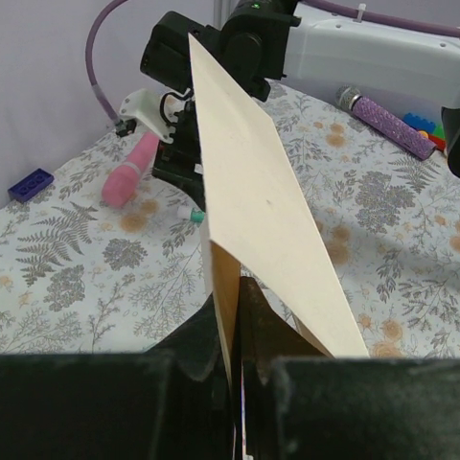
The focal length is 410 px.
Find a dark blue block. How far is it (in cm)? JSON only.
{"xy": [37, 181], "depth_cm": 65.2}
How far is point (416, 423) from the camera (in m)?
0.030
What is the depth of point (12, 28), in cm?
52.0
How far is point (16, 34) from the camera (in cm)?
53.0
